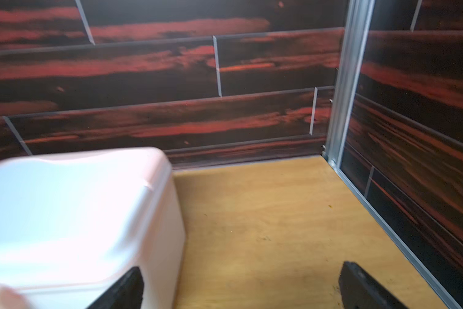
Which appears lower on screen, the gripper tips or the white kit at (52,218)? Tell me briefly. In the photo, the gripper tips appear lower than the white kit at (52,218).
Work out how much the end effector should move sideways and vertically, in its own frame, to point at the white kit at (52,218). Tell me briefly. Go 161 mm to the left and 33 mm down.
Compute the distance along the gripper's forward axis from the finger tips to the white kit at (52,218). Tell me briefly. 71 mm.
